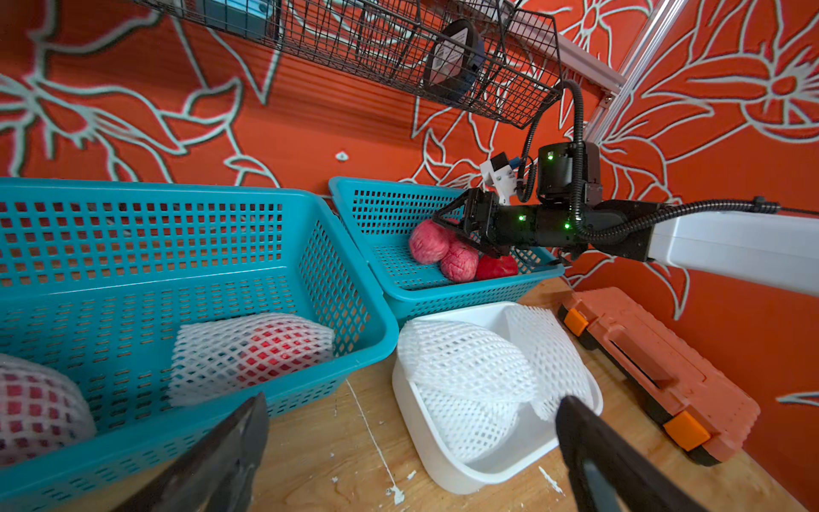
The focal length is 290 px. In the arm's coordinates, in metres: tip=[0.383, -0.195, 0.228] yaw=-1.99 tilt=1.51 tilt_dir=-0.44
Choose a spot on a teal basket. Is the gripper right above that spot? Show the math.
Teal basket: pixel (123, 262)
Going straight down, the gripper lands: below the picture
Error right in the picture ≈ -0.273 m
Error up in the picture ≈ 0.200 m
Picture right, in the arm's axes = (cos(yaw), sin(yaw)) = (cos(-1.99), sin(-1.99)) = (-0.407, -0.913)
Picture up, in the arm's axes = (-sin(yaw), cos(yaw)) = (0.913, -0.407)
Move = error right · picture right + error up · picture up = -0.273 · (-0.407, -0.913) + 0.200 · (0.913, -0.407) = (0.294, 0.168) m
Goal = tip + move = (0.383, -0.195) + (0.294, 0.168) = (0.677, -0.027) m
Length of the move = √(0.294² + 0.168²) = 0.339 m
Lined up (within 0.02 m)? 0.339 ≥ 0.02, so no
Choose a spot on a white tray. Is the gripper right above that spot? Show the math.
White tray: pixel (530, 441)
Going straight down, the gripper lands: below the picture
Error right in the picture ≈ 0.169 m
Error up in the picture ≈ 0.094 m
Picture right, in the arm's axes = (cos(yaw), sin(yaw)) = (cos(-1.99), sin(-1.99)) = (-0.407, -0.913)
Picture up, in the arm's axes = (-sin(yaw), cos(yaw)) = (0.913, -0.407)
Move = error right · picture right + error up · picture up = 0.169 · (-0.407, -0.913) + 0.094 · (0.913, -0.407) = (0.017, -0.193) m
Goal = tip + move = (0.383, -0.195) + (0.017, -0.193) = (0.400, -0.388) m
Length of the move = √(0.017² + (-0.193)²) = 0.194 m
Lined up (within 0.02 m)? 0.194 ≥ 0.02, so no
